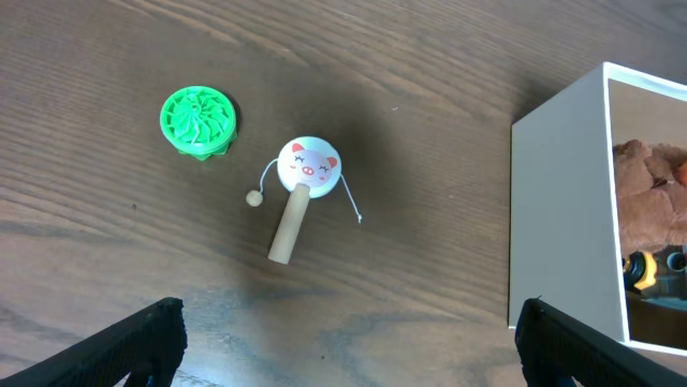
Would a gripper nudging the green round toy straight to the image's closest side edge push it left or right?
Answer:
Left.
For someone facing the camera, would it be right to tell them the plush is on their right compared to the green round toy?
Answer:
No.
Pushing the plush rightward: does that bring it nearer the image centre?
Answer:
No.
